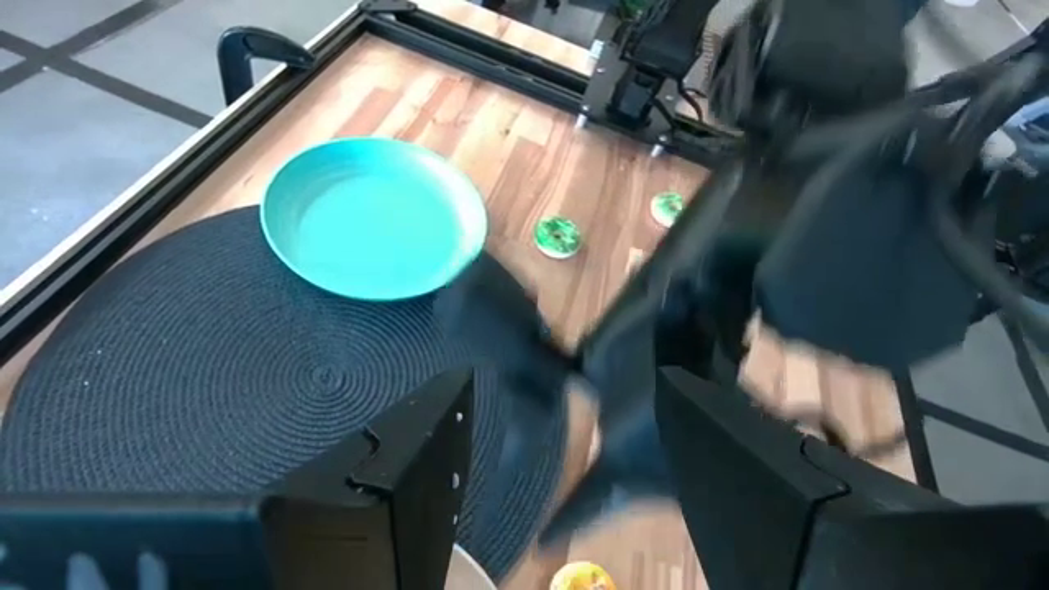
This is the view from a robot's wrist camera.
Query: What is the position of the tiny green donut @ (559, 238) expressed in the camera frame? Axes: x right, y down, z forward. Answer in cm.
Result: [3.4, -6.7, 57.1]
